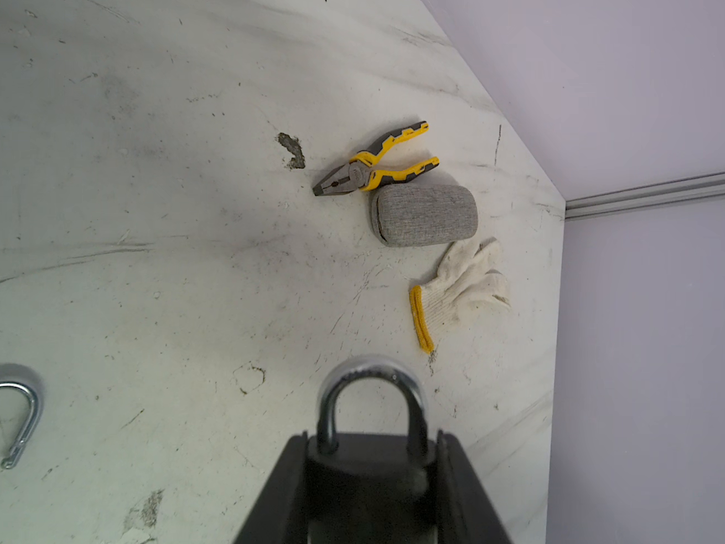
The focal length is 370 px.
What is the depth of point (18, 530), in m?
0.18
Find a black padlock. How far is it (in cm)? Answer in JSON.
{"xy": [371, 475], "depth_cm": 8.2}
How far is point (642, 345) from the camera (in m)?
0.63
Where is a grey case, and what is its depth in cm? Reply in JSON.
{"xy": [415, 214], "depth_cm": 36.0}
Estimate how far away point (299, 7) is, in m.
0.33
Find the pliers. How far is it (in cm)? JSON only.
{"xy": [352, 176], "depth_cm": 33.6}
